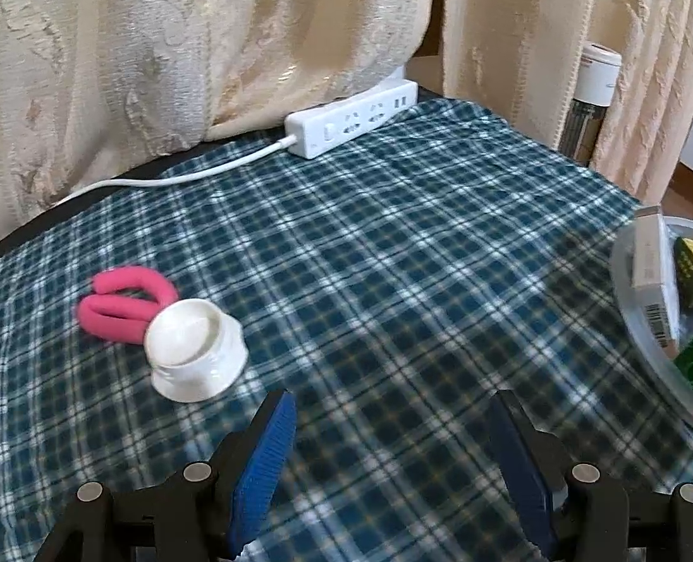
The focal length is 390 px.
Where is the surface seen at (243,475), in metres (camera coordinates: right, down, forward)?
(-0.023, 0.042, 0.075)

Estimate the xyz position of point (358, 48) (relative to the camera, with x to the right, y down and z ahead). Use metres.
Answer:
(0.006, -0.222, 0.324)

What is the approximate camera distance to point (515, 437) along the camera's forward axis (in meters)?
0.085

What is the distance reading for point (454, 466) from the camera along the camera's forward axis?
0.166 metres

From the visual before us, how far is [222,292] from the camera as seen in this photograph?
257 mm

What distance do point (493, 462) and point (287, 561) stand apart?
0.357 ft

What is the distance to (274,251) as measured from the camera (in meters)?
0.284

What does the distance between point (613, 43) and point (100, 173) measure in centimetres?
95.2

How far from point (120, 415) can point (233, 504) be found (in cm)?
17.0

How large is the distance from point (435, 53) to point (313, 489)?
0.564 meters

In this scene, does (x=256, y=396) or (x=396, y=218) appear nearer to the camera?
(x=256, y=396)

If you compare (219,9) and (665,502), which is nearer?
(665,502)

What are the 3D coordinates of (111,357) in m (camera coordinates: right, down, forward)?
(-0.158, 0.048, 0.223)

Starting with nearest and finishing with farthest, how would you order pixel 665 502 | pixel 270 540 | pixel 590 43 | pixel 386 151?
pixel 665 502 → pixel 270 540 → pixel 386 151 → pixel 590 43

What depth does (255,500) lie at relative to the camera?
0.077 meters

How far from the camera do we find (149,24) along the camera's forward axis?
0.248 metres

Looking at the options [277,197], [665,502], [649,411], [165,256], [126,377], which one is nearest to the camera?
[665,502]

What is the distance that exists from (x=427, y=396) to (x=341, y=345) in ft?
0.188

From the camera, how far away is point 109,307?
230mm

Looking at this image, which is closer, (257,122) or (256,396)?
(256,396)

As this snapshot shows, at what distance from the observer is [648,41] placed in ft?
2.101

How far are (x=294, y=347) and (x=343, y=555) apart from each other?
0.119 m

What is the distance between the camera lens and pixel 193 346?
0.663 ft
